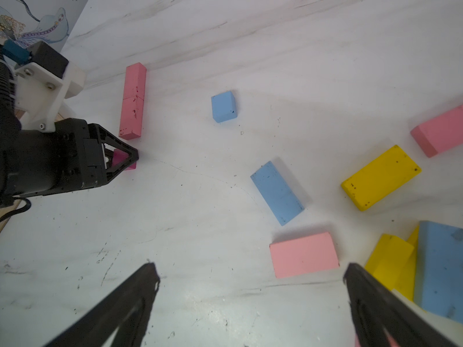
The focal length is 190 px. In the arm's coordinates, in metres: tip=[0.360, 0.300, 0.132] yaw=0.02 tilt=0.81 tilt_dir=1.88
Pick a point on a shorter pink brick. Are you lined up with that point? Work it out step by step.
Shorter pink brick: pixel (303, 255)
Going straight down, the gripper lands at: (280, 254)
Gap right in the picture ≈ 0.022 m
Gap up in the picture ≈ 0.000 m
Picture right, in the arm's axes = (cos(yaw), sin(yaw)) = (cos(0.02), sin(0.02)) = (1.000, 0.020)
Picture up, in the arm's axes = (-sin(yaw), cos(yaw)) = (-0.020, 1.000)
Move = gap right × picture right + gap up × picture up = 0.022 × (1.000, 0.020) + 0.000 × (-0.020, 1.000) = (0.022, 0.000) m
Goal = tip + move = (0.360, 0.300) + (0.022, 0.000) = (0.382, 0.300) m
Distance to move = √(0.022² + 0.000²) = 0.022 m
Lined up (within 0.02 m)? 0.022 ≥ 0.02, so no
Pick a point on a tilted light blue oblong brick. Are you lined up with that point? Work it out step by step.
Tilted light blue oblong brick: pixel (445, 270)
Going straight down, the gripper lands at: (280, 254)
Gap right in the picture ≈ 0.122 m
Gap up in the picture ≈ -0.005 m
Picture right, in the arm's axes = (cos(yaw), sin(yaw)) = (cos(0.02), sin(0.02)) = (1.000, 0.020)
Picture up, in the arm's axes = (-sin(yaw), cos(yaw)) = (-0.020, 1.000)
Move = gap right × picture right + gap up × picture up = 0.122 × (1.000, 0.020) + (-0.005) × (-0.020, 1.000) = (0.122, -0.003) m
Goal = tip + move = (0.360, 0.300) + (0.122, -0.003) = (0.482, 0.297) m
Distance to move = √(0.122² + (-0.003)²) = 0.122 m
Lined up (within 0.02 m)? 0.122 ≥ 0.02, so no
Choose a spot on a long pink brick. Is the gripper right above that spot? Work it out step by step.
Long pink brick: pixel (459, 124)
Going straight down, the gripper lands at: (280, 254)
Gap right in the picture ≈ 0.165 m
Gap up in the picture ≈ 0.105 m
Picture right, in the arm's axes = (cos(yaw), sin(yaw)) = (cos(0.02), sin(0.02)) = (1.000, 0.020)
Picture up, in the arm's axes = (-sin(yaw), cos(yaw)) = (-0.020, 1.000)
Move = gap right × picture right + gap up × picture up = 0.165 × (1.000, 0.020) + 0.105 × (-0.020, 1.000) = (0.163, 0.108) m
Goal = tip + move = (0.360, 0.300) + (0.163, 0.108) = (0.523, 0.408) m
Distance to move = √(0.163² + 0.108²) = 0.196 m
Lined up (within 0.02 m)? 0.196 ≥ 0.02, so no
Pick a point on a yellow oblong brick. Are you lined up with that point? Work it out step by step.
Yellow oblong brick: pixel (380, 177)
Going straight down, the gripper lands at: (280, 254)
Gap right in the picture ≈ 0.096 m
Gap up in the picture ≈ 0.065 m
Picture right, in the arm's axes = (cos(yaw), sin(yaw)) = (cos(0.02), sin(0.02)) = (1.000, 0.020)
Picture up, in the arm's axes = (-sin(yaw), cos(yaw)) = (-0.020, 1.000)
Move = gap right × picture right + gap up × picture up = 0.096 × (1.000, 0.020) + 0.065 × (-0.020, 1.000) = (0.095, 0.067) m
Goal = tip + move = (0.360, 0.300) + (0.095, 0.067) = (0.455, 0.367) m
Distance to move = √(0.095² + 0.067²) = 0.116 m
Lined up (within 0.02 m)? 0.116 ≥ 0.02, so no
